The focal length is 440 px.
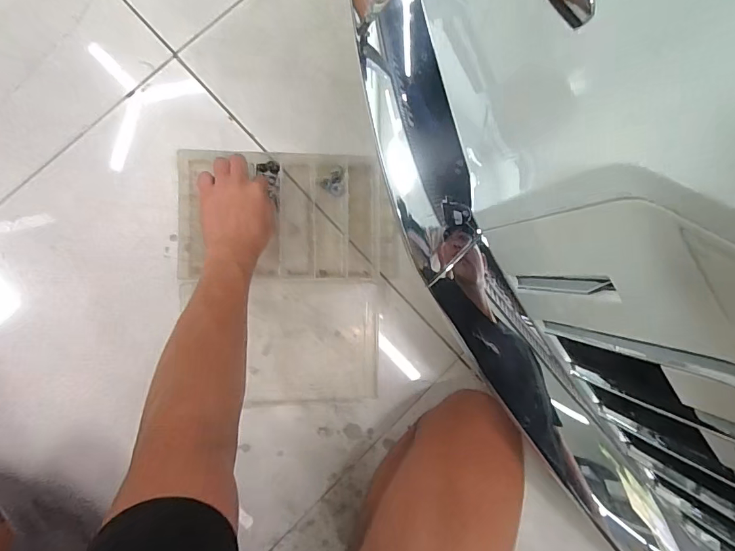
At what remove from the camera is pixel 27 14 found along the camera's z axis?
0.56 meters

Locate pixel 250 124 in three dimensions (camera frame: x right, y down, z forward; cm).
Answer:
(-16.9, -21.7, 62.8)

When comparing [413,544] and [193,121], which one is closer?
[413,544]

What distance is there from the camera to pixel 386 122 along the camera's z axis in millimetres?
437

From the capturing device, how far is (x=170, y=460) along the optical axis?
0.913 feet

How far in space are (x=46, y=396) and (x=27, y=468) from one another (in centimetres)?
9.4

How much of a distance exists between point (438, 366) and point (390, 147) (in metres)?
0.36

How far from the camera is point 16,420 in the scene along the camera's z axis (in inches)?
22.92

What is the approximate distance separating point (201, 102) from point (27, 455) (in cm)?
52.9

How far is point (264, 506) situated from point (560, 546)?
18.24 inches

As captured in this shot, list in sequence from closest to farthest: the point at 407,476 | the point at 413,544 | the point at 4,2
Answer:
the point at 413,544
the point at 407,476
the point at 4,2

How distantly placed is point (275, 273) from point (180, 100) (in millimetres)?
272

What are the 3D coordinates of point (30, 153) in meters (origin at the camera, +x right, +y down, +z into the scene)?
(-0.466, -0.168, 0.603)

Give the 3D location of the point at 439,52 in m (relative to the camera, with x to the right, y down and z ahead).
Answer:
(0.072, -0.223, 0.436)

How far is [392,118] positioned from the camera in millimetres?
441

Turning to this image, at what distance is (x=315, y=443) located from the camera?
638 millimetres

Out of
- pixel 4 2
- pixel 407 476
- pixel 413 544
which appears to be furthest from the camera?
pixel 4 2

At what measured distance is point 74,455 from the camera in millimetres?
616

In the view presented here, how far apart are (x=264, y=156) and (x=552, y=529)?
2.351 feet

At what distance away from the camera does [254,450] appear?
61.7 cm

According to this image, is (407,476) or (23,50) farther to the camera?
(23,50)

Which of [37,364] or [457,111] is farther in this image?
[37,364]

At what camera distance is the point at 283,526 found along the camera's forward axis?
624 mm
